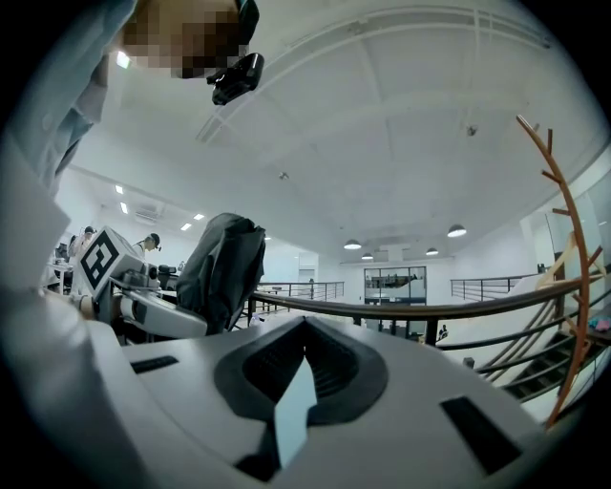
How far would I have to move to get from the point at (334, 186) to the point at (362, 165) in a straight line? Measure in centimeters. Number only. 94.7
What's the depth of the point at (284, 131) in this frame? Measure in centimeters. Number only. 219.2
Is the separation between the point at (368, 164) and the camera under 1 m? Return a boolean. false
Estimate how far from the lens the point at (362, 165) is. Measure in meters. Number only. 2.914
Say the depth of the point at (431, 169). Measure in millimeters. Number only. 2558
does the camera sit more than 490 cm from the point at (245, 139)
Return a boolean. false
